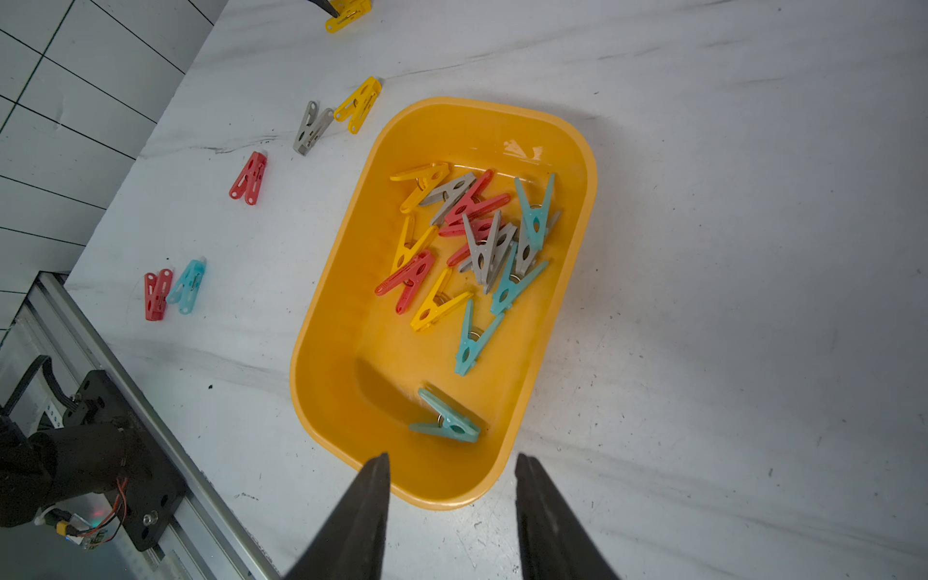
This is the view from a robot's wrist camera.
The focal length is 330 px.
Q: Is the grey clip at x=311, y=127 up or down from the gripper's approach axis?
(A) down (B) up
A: B
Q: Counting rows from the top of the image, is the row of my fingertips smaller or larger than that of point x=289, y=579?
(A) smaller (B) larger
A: A
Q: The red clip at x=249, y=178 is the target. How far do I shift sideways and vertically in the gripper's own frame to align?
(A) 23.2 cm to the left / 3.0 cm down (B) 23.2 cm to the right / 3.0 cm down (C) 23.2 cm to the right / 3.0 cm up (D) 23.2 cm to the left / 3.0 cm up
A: D
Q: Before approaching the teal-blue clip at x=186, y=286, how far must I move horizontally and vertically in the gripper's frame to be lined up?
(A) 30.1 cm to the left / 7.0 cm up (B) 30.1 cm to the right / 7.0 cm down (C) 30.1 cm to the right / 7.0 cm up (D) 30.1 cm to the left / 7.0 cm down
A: D
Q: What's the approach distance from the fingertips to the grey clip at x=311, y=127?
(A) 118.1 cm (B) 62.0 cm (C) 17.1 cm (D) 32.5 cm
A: D
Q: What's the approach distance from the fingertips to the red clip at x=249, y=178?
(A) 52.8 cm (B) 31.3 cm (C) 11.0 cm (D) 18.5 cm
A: B
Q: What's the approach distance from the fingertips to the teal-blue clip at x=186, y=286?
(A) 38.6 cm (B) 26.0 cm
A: B
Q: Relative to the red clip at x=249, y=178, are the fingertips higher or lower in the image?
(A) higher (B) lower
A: B
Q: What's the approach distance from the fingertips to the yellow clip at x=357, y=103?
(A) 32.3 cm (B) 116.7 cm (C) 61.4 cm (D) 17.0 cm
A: A
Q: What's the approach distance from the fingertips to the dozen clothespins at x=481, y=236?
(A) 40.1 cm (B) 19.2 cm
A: B
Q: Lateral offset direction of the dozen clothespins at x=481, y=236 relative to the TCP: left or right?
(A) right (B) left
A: A
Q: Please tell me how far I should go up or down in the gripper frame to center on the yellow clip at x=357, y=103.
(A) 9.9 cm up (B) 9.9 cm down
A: A
